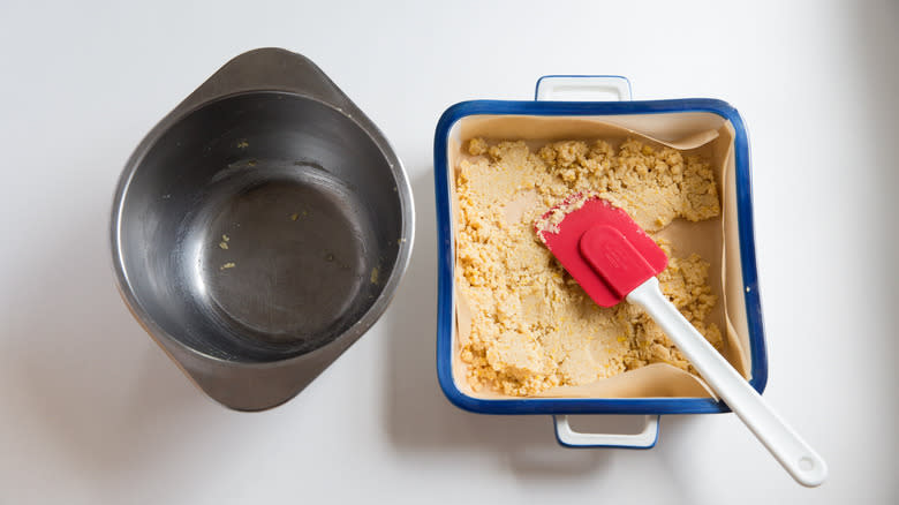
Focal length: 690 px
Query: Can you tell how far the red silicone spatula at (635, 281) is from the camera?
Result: Roughly 49.7 cm from the viewpoint.
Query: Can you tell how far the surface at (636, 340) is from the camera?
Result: Roughly 52.0 cm from the viewpoint.
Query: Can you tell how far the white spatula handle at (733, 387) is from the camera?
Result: Roughly 46.6 cm from the viewpoint.
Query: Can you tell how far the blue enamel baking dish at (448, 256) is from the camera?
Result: Roughly 48.4 cm from the viewpoint.
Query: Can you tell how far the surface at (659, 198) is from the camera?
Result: Roughly 52.8 cm from the viewpoint.
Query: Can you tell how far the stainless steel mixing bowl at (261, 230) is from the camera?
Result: Roughly 56.0 cm from the viewpoint.
